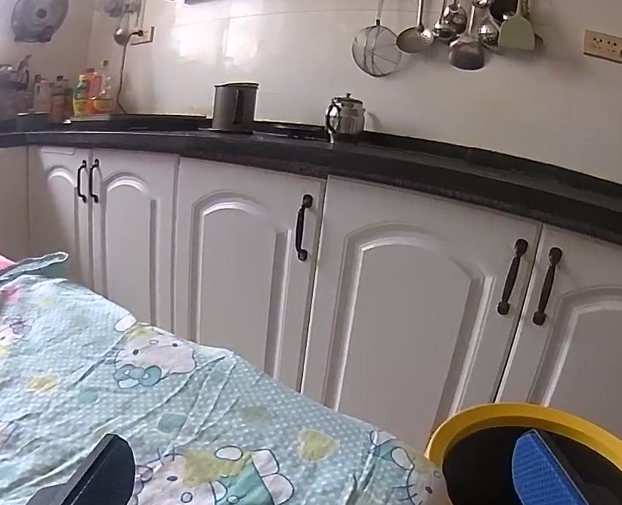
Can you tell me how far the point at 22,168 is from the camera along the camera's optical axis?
4.674 feet

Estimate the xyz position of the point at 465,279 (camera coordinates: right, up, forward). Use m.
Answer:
(0.255, -0.040, 0.744)

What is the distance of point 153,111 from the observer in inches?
72.83

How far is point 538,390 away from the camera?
0.697 metres

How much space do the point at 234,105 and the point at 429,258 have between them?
817 millimetres

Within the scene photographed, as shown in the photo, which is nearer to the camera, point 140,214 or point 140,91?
point 140,214

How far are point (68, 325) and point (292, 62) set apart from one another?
126.9 cm

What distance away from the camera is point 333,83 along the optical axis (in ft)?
4.629

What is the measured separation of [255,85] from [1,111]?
3.989 ft

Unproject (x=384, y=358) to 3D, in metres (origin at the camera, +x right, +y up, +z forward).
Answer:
(0.138, -0.197, 0.849)

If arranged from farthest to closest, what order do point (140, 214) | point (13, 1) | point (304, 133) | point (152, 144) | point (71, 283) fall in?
point (13, 1), point (304, 133), point (140, 214), point (152, 144), point (71, 283)

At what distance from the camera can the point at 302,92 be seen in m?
1.473

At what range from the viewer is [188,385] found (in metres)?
0.371

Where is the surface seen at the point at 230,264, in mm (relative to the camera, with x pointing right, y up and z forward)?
(-175, -25, 1013)

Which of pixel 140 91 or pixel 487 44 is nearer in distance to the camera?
pixel 487 44

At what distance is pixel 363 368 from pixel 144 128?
84.6 centimetres

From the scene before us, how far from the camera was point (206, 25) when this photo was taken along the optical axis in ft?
5.368

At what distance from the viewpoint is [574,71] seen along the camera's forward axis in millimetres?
1033

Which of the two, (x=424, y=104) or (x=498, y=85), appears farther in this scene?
(x=424, y=104)

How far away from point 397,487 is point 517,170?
3.557 feet

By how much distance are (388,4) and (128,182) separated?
91.2cm

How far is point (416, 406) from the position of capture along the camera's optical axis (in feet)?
2.723

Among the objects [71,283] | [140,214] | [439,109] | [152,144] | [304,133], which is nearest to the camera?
[71,283]
